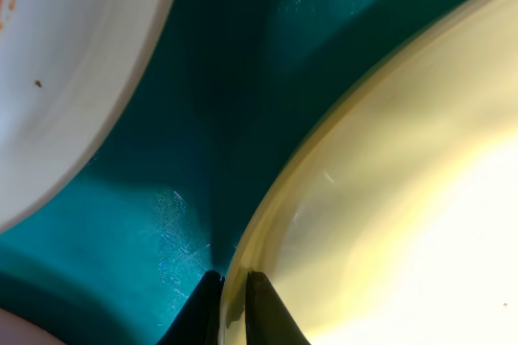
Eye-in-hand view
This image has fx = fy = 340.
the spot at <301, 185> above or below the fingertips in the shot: above
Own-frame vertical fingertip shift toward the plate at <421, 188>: up
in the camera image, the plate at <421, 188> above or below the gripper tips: above
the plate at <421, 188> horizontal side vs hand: right
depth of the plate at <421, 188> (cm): 8.5
